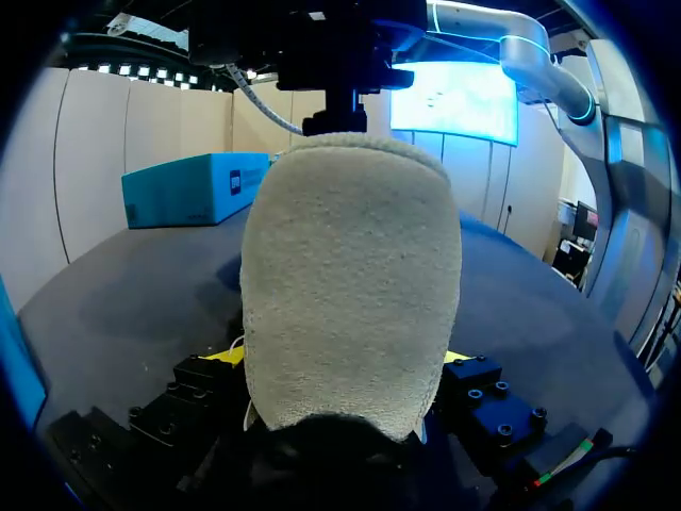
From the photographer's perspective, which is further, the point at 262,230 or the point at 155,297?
the point at 155,297

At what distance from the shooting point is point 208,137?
2.03m

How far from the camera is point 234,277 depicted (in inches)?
8.88

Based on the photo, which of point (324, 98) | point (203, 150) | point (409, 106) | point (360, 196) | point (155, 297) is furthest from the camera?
point (203, 150)

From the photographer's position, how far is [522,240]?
191.7cm

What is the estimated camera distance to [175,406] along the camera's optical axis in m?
0.04

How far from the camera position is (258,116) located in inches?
83.82

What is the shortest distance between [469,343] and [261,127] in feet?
9.14

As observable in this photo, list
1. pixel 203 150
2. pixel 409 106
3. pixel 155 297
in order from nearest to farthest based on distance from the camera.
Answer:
pixel 155 297
pixel 409 106
pixel 203 150

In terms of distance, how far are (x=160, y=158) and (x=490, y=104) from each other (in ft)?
9.61

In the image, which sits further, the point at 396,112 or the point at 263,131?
the point at 263,131

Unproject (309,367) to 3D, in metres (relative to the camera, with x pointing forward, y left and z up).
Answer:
(0.054, 0.008, -0.028)

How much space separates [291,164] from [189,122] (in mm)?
2788

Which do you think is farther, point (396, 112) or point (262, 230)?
point (396, 112)

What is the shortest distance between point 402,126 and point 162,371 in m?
1.98

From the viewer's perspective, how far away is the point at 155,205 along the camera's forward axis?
361 millimetres

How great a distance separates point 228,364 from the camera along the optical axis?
2.76 inches

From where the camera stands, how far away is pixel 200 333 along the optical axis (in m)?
0.14

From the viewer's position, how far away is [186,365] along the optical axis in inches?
2.49

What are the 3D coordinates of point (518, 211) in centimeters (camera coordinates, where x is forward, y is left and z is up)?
(182.8, -195.6, 53.7)

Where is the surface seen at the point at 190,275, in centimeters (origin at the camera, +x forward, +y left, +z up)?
(22.1, 17.2, -1.7)

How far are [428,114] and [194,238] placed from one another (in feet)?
5.91

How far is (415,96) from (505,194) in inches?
54.43
